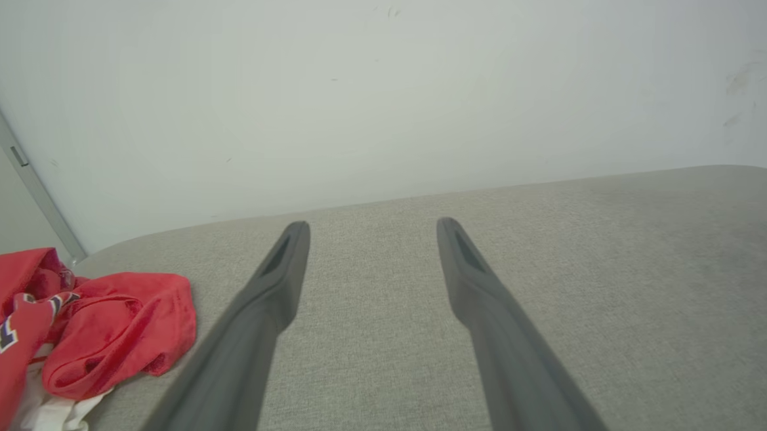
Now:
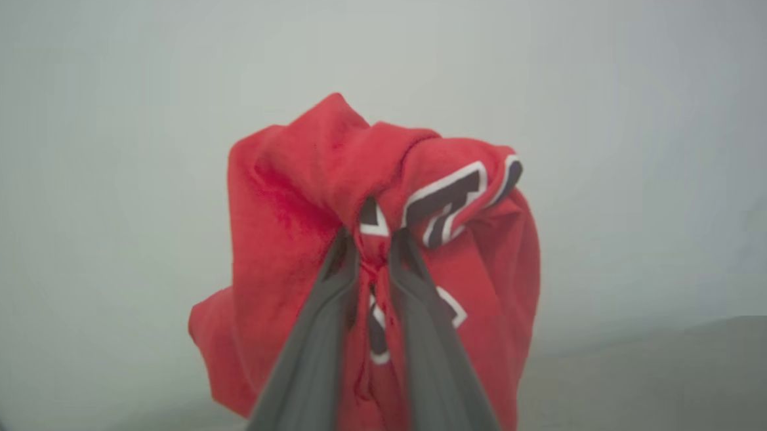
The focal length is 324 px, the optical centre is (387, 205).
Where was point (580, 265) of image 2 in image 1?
[568, 114]
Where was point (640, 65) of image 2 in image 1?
out of view
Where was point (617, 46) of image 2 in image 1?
out of view
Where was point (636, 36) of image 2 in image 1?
out of view
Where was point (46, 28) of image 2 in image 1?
out of view
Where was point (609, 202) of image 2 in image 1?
[595, 48]
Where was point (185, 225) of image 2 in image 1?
[220, 74]
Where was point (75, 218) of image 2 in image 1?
[138, 72]
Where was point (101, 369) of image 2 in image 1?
[170, 204]
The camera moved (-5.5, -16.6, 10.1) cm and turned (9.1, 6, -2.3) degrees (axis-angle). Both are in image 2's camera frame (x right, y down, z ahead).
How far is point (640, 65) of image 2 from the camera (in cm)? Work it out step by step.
Match in image 1: out of view, so can't triangulate
Depth by eye ≈ 47.0 cm
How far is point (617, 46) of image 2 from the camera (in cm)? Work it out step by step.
Match in image 1: out of view, so can't triangulate
Depth by eye ≈ 45.5 cm
